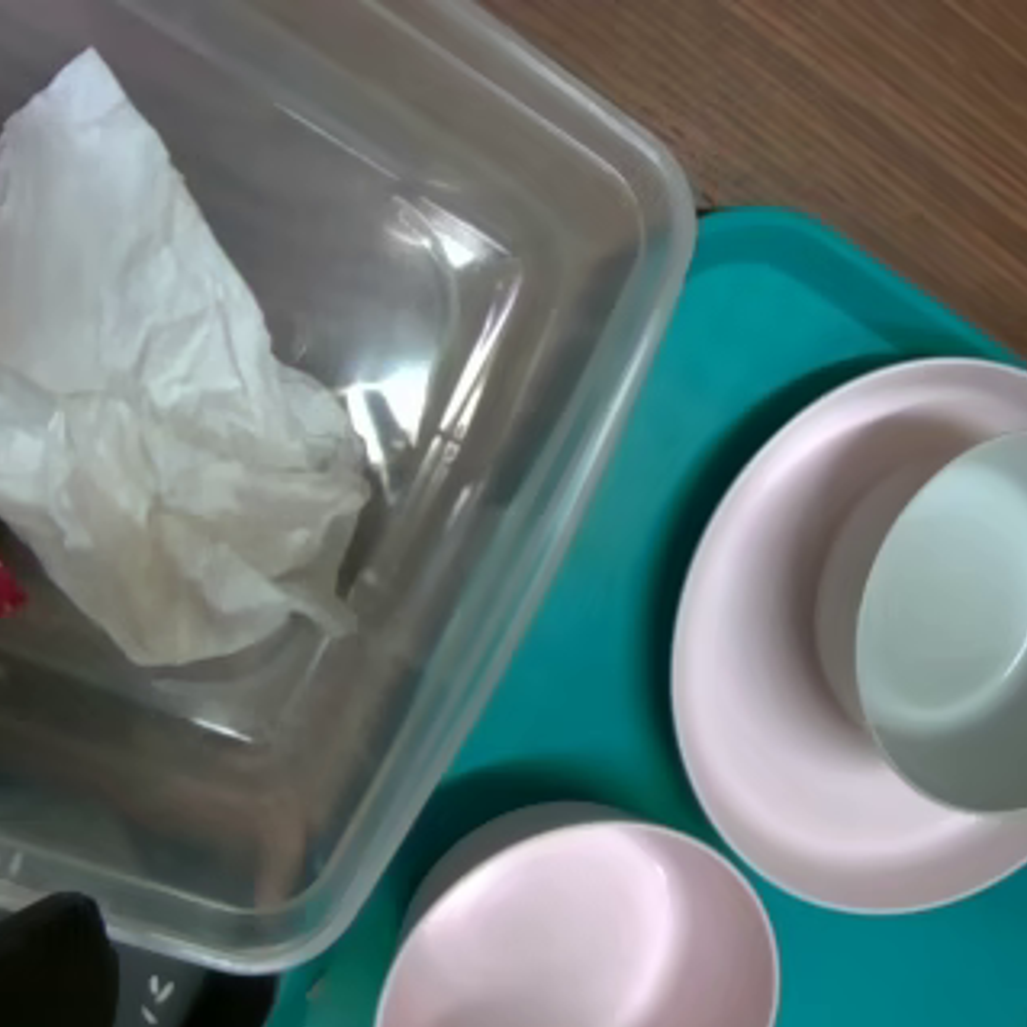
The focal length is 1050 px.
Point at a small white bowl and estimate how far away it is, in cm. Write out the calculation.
Position in the image: (584, 983)
Endpoints: (387, 981), (777, 981)
Size in pixels = 777 - 387 = 390 px
Real size ≈ 11.5 cm
Distance from the camera = focal length · real size / size in pixels = 1050 · 11.5 / 390 = 31.0 cm
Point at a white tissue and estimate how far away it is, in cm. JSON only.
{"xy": [88, 391], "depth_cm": 24.1}
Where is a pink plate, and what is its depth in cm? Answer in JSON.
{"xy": [819, 816], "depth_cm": 35.9}
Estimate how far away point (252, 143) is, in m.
0.269
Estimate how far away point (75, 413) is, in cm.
23.8
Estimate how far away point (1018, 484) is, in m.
0.352
